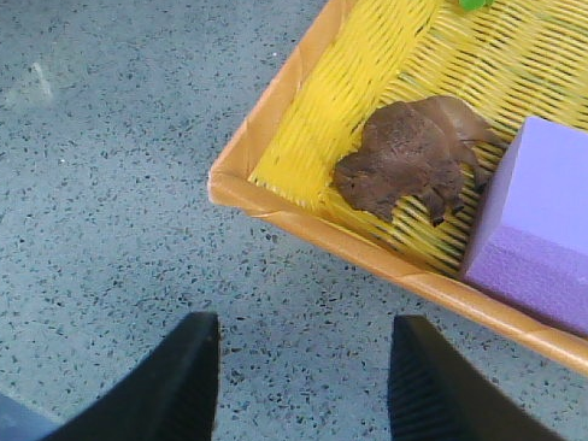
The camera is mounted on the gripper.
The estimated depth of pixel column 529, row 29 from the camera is 0.344 metres.
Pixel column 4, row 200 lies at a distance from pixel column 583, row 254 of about 0.266 metres.
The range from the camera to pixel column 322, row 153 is 0.276 metres.
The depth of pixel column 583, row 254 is 0.216 metres.
